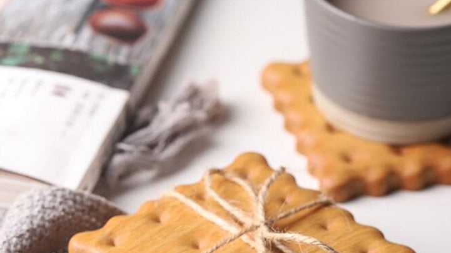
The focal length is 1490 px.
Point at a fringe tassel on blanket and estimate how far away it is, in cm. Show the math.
Pixel: (164, 132)
Opposite edges: (106, 180), (216, 91)
Size in pixels = sqrt((216 - 106)^2 + (180 - 91)^2) = 141 px
Real size ≈ 6.5 cm
Depth = focal length * real size / size in pixels = 1490 * 6.5 / 141 = 68.7 cm
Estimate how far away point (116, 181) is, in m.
0.667
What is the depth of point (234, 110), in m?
0.715
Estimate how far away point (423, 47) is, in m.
0.630
